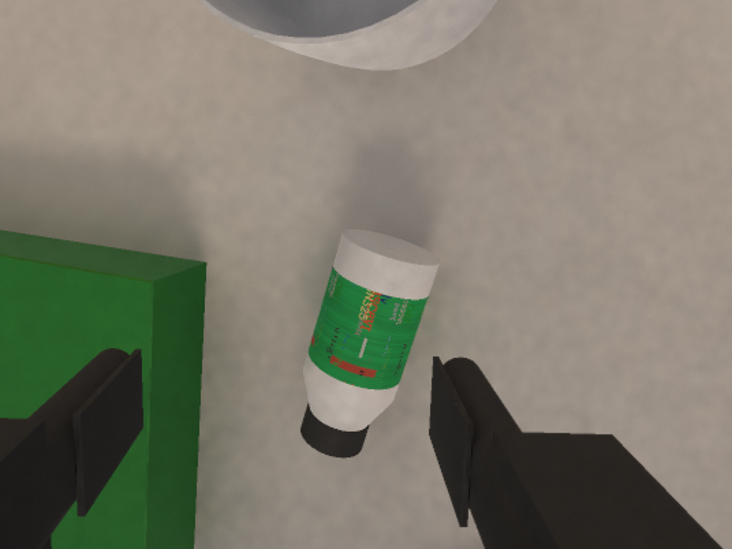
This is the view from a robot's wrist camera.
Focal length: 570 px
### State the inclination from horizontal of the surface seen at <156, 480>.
90 deg

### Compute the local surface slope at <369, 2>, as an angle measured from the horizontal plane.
0 deg

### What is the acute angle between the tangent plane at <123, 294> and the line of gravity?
90 deg

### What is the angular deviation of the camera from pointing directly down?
19 deg

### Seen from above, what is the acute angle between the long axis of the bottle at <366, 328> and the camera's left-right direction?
73 deg

